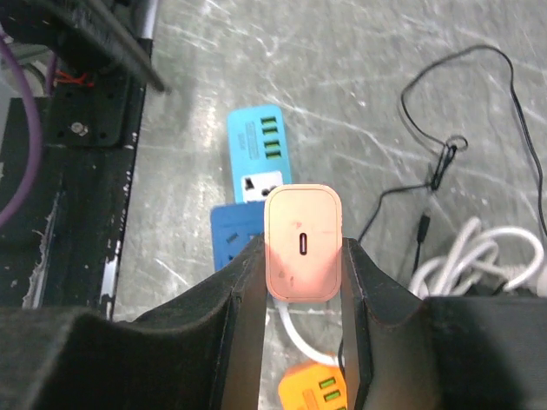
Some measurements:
Q1. Please tell me whether the pink plug adapter at 301,205 or the orange power strip at 312,388 is farther from the camera.
A1. the orange power strip

Q2. Give your best guess for how wide the pink plug adapter at 301,205 is. I need it in m. No need to be exact.
A2. 0.03 meters, roughly.

Q3. how long is the pink plug adapter at 301,205
I need it in m. No need to be exact.
A3. close to 0.04 meters

